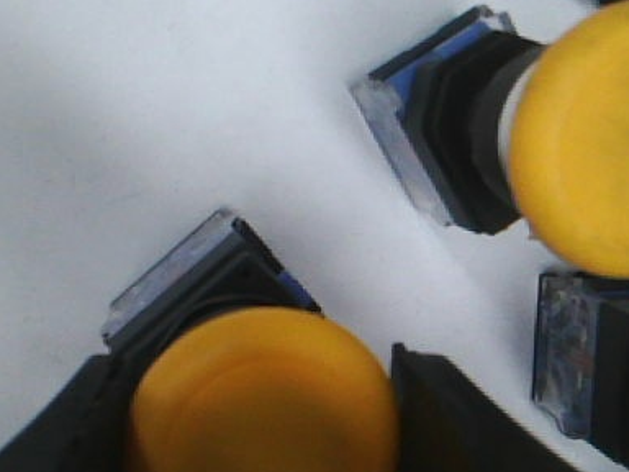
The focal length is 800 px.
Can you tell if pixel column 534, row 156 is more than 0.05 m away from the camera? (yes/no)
Yes

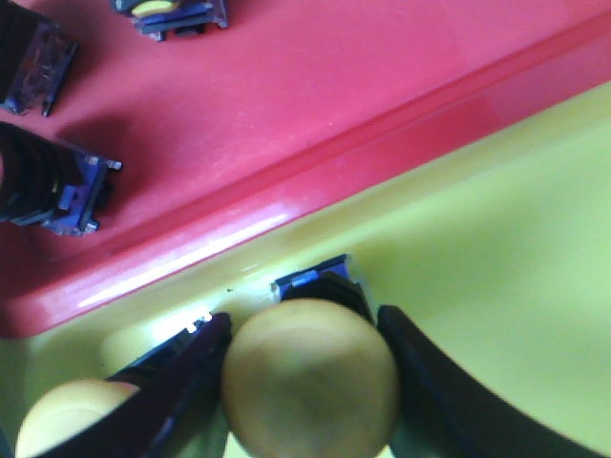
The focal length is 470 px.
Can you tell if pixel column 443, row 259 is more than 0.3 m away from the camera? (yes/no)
No

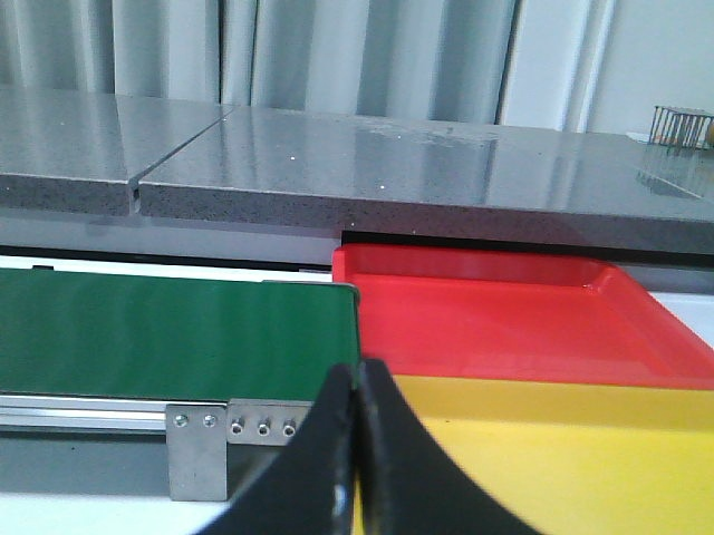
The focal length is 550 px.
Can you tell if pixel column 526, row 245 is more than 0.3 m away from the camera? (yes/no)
Yes

